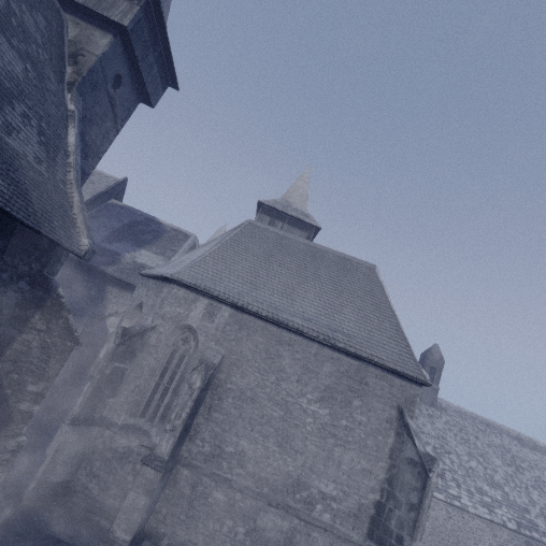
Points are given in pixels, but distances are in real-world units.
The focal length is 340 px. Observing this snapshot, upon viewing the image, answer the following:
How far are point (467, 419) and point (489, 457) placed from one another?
323 cm

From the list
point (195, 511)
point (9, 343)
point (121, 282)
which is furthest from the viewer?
point (121, 282)

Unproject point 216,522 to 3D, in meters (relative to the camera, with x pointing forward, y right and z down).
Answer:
(10.99, -1.69, 7.68)

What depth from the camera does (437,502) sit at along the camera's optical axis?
21282 mm

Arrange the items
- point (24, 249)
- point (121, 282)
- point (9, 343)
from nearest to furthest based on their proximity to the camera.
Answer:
point (24, 249), point (9, 343), point (121, 282)

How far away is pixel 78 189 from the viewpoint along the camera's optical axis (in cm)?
1010

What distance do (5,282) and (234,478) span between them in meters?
8.65

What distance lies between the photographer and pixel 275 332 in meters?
12.7

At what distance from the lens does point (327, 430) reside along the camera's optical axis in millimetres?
11574

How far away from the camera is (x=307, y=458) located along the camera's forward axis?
11.4 m

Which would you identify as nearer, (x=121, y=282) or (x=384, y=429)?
(x=384, y=429)

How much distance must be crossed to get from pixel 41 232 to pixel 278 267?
9177mm

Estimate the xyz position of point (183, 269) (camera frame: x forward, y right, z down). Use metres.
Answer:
(14.22, -3.59, -0.17)

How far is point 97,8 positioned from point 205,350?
11579 millimetres

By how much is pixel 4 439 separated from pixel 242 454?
21.1 ft

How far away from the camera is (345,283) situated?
15.0 m

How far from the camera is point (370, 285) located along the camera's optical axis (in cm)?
1517

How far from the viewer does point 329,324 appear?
13.0 metres

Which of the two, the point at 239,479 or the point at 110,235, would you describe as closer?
the point at 239,479

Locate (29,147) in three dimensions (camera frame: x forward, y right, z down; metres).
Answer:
(8.18, -5.57, -2.89)

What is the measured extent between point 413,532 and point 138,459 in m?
8.66

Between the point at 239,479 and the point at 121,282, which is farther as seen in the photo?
the point at 121,282

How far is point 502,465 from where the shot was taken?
25071 mm
